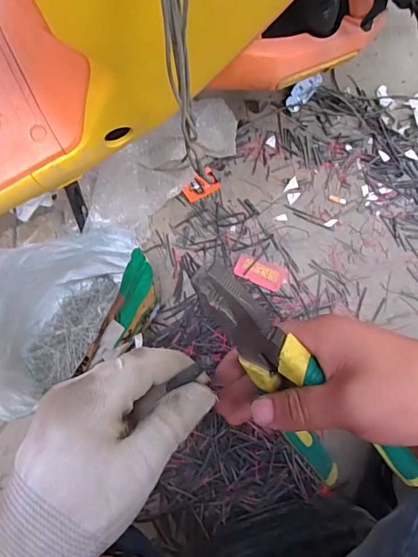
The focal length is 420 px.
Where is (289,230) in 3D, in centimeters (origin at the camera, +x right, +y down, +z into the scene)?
(15.2, -8.9, 80.7)

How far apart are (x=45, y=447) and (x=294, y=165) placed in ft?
2.454

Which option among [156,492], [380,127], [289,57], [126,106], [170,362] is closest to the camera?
[170,362]

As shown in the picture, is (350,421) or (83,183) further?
(83,183)

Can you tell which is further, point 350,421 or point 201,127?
point 201,127

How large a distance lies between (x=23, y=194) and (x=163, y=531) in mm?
570

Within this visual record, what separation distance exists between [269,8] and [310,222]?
1.322ft

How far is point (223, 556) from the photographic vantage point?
1.933 feet

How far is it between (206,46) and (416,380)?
0.438 meters

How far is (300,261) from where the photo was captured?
2.608 feet

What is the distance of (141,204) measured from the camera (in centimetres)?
79.5

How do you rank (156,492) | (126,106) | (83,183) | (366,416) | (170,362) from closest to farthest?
(366,416), (170,362), (126,106), (156,492), (83,183)

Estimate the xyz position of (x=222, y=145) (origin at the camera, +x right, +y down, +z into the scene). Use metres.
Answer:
(0.025, -0.253, 0.822)

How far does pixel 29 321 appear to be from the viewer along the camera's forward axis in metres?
0.724

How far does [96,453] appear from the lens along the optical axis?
0.203 meters

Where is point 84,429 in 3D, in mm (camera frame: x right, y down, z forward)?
(-61, 74, 206)

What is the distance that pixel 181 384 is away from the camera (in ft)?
0.776

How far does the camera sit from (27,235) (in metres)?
0.799

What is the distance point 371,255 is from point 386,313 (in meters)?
0.112

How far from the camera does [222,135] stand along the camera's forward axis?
820 millimetres

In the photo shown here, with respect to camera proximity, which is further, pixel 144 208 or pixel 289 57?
pixel 144 208

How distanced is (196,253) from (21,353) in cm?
35.2

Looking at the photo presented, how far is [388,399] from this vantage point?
217 mm
